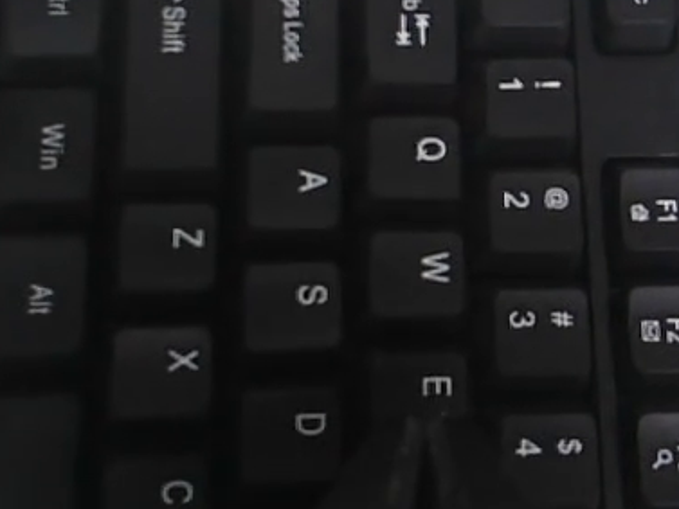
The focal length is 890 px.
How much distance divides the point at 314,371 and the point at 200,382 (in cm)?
1.6

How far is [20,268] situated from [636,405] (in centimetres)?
9.4

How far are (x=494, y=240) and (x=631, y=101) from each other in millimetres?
33

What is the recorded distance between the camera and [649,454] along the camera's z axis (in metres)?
0.126

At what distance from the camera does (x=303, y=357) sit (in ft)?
0.433

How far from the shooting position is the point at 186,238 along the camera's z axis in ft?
0.448

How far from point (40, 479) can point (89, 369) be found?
1.7 centimetres

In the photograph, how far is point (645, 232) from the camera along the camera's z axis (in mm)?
134

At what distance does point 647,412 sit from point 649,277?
2.1 centimetres

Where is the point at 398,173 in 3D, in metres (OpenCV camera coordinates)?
(0.009, -0.013, 0.138)

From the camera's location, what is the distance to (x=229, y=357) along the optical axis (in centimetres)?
13.3

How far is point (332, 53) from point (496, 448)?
2.62 inches

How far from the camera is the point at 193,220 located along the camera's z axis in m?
0.137

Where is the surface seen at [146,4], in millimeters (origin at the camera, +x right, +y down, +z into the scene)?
(-30, -40, 146)

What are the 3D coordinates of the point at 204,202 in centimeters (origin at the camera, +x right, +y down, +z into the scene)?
(-2.1, -0.8, 13.9)

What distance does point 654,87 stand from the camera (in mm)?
142

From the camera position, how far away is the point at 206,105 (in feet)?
0.464

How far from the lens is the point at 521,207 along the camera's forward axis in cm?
13.6
